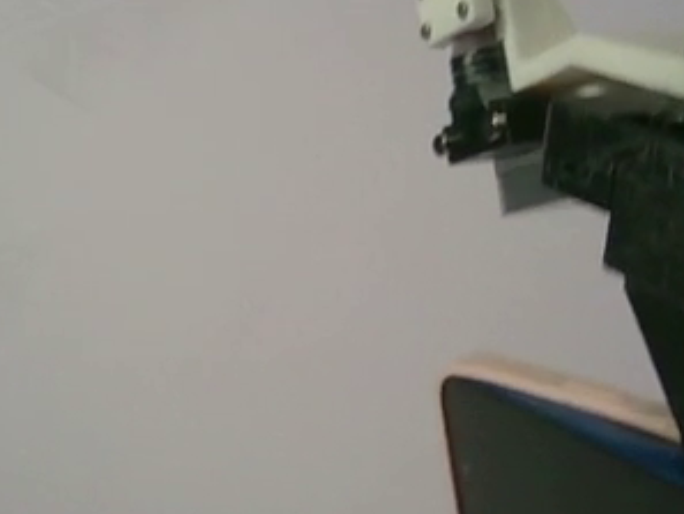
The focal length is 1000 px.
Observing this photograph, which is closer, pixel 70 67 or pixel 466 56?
pixel 466 56

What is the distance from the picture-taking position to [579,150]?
0.148 m

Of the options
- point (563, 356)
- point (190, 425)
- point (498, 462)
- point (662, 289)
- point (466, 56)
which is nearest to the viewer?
point (662, 289)

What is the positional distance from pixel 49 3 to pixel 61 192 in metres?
0.110

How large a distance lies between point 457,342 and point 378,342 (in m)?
0.041

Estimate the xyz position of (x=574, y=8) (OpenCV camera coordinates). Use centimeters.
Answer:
(11.8, -12.6, 51.5)

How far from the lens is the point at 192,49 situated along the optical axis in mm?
558

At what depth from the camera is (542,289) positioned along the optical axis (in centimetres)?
51.0

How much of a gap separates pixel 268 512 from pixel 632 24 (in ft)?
1.027

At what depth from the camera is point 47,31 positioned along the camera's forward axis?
0.575 metres

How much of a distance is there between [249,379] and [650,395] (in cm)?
20.7

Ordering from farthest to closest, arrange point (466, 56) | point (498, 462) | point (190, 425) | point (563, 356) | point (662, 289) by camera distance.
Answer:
point (190, 425), point (563, 356), point (498, 462), point (466, 56), point (662, 289)

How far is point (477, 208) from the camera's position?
51.9cm

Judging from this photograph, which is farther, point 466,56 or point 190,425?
point 190,425

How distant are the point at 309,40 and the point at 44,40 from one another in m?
0.155

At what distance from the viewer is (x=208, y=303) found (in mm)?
542

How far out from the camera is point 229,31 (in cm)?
55.5

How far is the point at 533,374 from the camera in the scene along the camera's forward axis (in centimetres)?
23.7

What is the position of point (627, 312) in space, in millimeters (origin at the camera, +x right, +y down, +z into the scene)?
(143, 28, 499)

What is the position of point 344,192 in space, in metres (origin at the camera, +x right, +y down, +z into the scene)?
(0.001, -0.034, 0.534)

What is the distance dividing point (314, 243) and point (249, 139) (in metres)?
0.068

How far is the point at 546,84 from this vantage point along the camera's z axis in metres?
0.200

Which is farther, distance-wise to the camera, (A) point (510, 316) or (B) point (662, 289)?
(A) point (510, 316)
